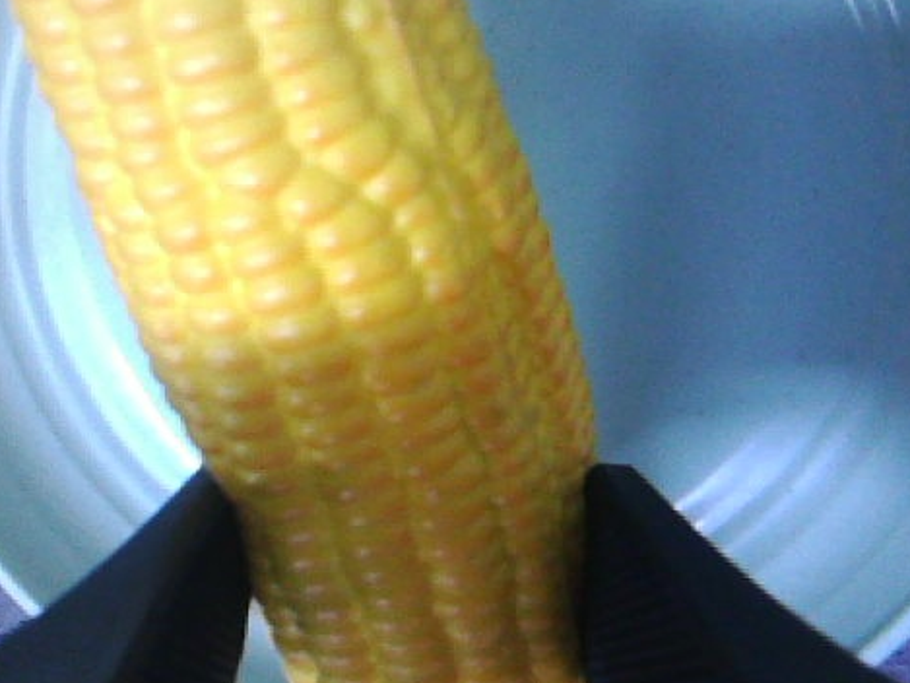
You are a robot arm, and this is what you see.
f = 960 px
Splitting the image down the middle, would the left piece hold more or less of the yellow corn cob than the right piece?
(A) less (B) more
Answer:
B
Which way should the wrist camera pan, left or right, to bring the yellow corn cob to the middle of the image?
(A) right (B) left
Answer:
B
